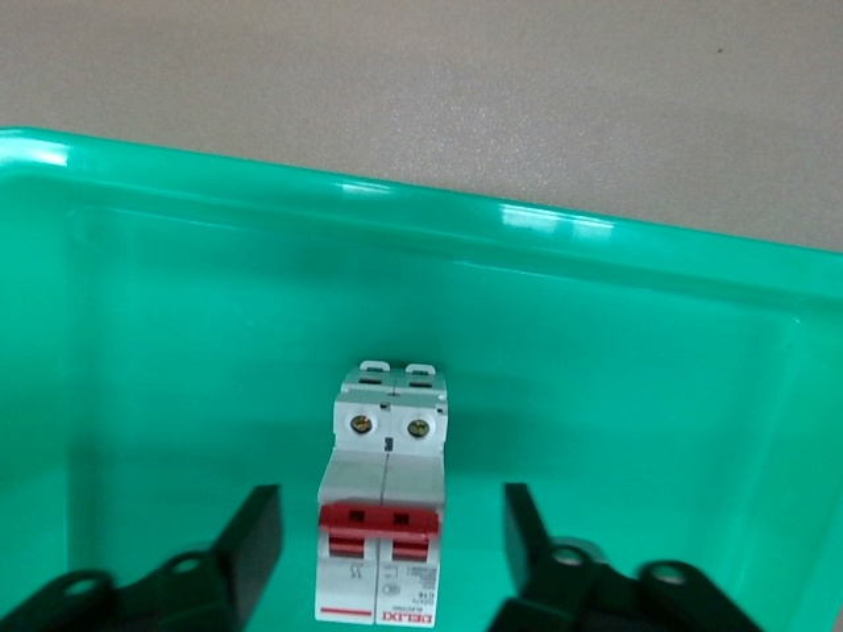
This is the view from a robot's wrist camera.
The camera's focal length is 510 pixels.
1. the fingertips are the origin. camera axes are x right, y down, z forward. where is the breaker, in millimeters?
(-1, -11, -19)
